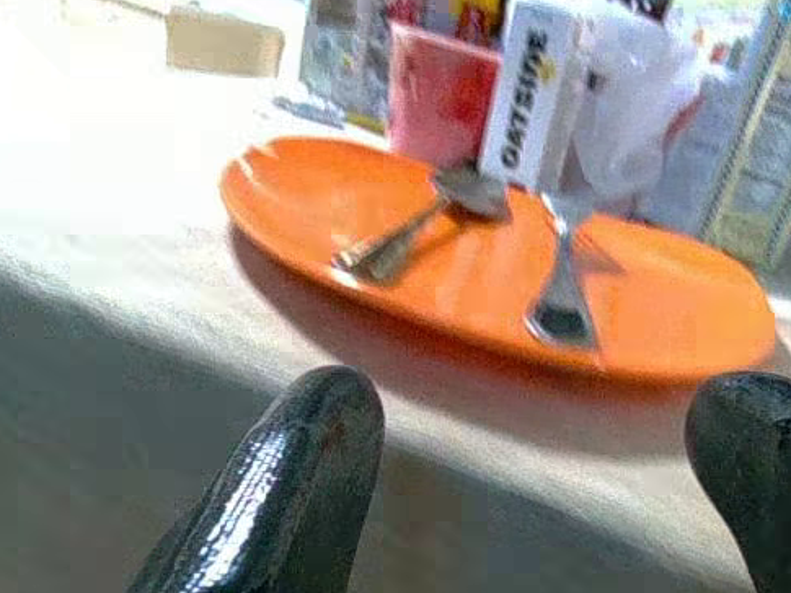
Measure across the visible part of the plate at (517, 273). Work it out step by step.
True size ≈ 19.3 cm
Edge pixels: (221, 190), (772, 345)
Apparent size = √((772 − 221)² + (345 − 190)²) = 572 px
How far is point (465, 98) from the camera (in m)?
0.44
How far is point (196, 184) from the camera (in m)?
0.27
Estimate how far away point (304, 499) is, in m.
0.07
